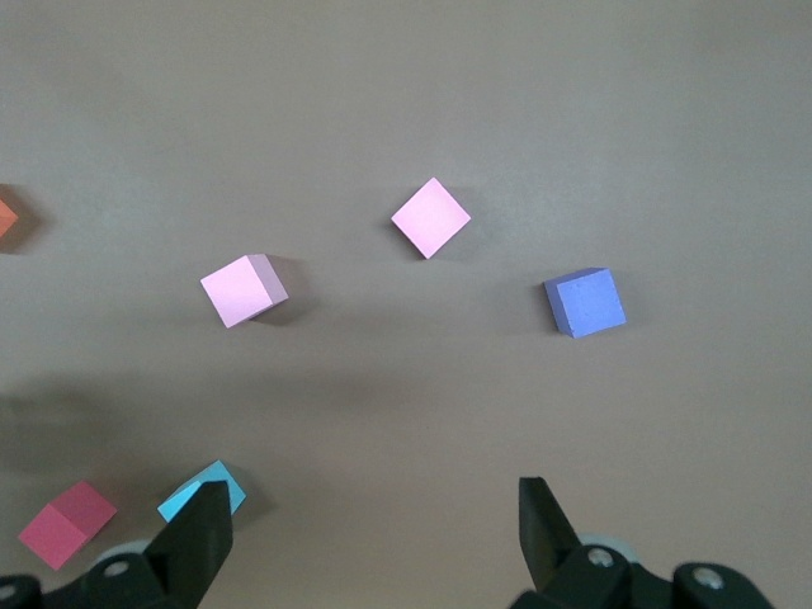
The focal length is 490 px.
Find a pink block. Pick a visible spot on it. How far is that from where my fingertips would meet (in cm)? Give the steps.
Where the fingertips would meet: pixel (376, 485), depth ≈ 16.4 cm
Pink block: pixel (429, 218), depth ≈ 51.2 cm
Ahead = object depth - fingertip depth = 51.2 - 16.4 = 34.8 cm
Right of the fingertips ≈ 3.2 cm
Down from the fingertips ≈ -15.1 cm
Straight-line distance = √(ahead² + right² + down²) = √(34.8² + 3.2² + (-15.1)²) = 38.1 cm
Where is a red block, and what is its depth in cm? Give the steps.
Pixel: (78, 514)
Edge pixels: (48, 504), (86, 542)
Size in pixels = √((86 - 48)² + (542 - 504)²) = 54 px
True size ≈ 6.1 cm
Distance from the camera = focal length · true size / size in pixels = 490 · 6.1 / 54 = 55.4 cm
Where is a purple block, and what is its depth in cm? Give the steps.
Pixel: (585, 298)
Edge pixels: (553, 312), (617, 292)
Size in pixels = √((617 - 553)² + (312 - 292)²) = 67 px
True size ≈ 7.0 cm
Distance from the camera = focal length · true size / size in pixels = 490 · 7.0 / 67 = 51.2 cm
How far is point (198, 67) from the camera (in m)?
0.557
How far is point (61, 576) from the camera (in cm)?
64.4
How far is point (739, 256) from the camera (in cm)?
55.6
